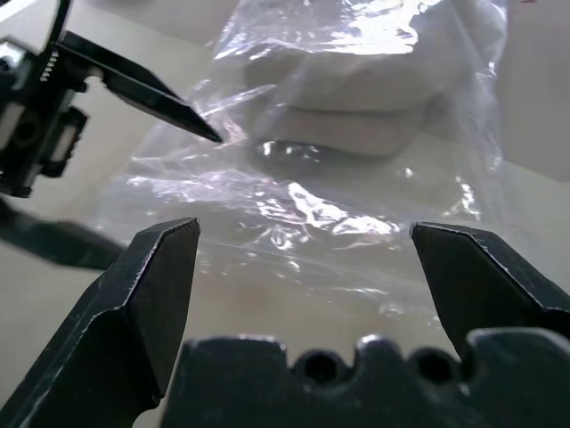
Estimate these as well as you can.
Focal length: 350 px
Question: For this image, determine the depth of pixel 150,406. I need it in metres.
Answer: 0.068 m

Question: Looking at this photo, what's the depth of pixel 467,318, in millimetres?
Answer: 76 mm

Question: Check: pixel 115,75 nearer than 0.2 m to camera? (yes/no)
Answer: yes

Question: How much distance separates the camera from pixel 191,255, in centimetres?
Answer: 9.3 cm

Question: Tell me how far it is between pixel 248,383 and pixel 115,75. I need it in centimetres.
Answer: 14.7 cm

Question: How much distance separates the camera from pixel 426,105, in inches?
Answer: 9.4 in

